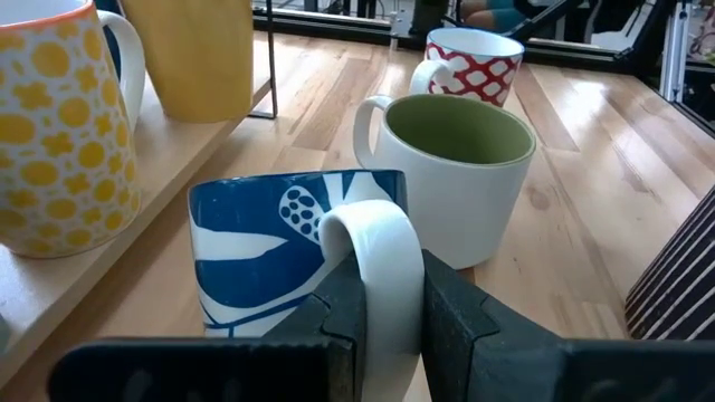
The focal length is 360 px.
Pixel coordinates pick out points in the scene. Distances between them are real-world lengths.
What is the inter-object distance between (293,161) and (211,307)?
23.4 cm

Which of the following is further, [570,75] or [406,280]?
[570,75]

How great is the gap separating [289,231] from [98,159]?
0.12 m

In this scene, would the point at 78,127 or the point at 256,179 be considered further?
the point at 78,127

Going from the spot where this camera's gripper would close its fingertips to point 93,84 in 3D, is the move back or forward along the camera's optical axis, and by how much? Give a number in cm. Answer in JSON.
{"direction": "forward", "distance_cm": 3.7}

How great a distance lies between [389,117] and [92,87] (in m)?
0.15

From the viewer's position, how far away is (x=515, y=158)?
23.1 cm

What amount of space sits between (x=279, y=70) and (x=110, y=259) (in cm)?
38.1

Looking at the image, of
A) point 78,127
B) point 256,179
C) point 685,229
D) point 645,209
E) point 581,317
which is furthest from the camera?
point 645,209

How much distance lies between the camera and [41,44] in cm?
12.5

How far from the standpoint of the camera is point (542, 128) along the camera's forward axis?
42.4 cm

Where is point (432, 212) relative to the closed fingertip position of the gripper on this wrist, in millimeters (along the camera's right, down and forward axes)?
(32, -14, 101)

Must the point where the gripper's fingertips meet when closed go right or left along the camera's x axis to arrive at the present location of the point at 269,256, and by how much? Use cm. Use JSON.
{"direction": "left", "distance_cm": 3.6}

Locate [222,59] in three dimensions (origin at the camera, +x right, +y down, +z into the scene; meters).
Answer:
(-0.101, -0.107, 0.264)

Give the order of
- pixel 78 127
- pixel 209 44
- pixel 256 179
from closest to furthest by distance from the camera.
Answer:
pixel 256 179, pixel 78 127, pixel 209 44

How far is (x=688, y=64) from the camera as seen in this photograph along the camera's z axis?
58.9cm

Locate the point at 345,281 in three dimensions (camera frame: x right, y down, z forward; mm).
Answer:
(-3, 17, 81)

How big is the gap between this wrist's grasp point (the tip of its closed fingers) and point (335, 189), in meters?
0.03

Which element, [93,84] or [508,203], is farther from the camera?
[508,203]

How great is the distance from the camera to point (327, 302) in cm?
7.1

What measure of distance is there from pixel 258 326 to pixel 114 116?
125 mm

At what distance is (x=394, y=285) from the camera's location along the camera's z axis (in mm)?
82

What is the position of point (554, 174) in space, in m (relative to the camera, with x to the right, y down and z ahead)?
(0.191, -0.029, 0.352)

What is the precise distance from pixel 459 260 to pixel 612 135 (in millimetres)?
325

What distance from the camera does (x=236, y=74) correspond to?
28.2 cm

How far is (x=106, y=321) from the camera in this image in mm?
202

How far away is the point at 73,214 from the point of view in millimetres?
164
